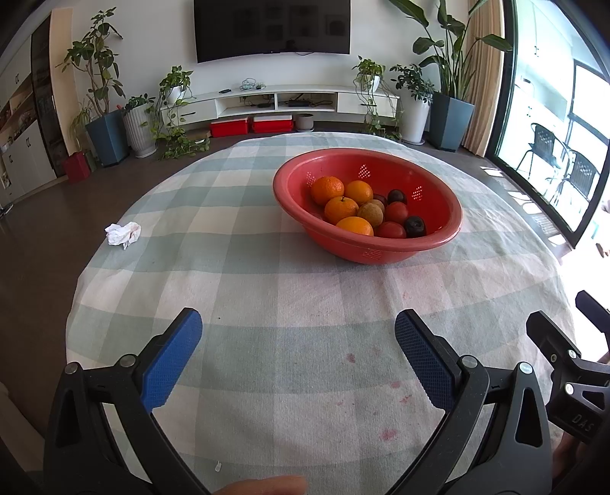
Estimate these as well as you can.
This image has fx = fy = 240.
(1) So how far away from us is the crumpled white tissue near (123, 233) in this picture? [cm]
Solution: 22.7 centimetres.
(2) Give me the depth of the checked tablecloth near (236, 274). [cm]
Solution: 21.3 centimetres.
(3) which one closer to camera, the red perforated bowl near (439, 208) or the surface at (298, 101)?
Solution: The red perforated bowl near (439, 208).
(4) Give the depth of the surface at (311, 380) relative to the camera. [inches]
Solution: 5.7 inches.
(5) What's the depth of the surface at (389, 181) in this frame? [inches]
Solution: 11.6 inches.
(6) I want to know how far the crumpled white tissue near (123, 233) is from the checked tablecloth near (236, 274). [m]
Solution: 0.160 metres.
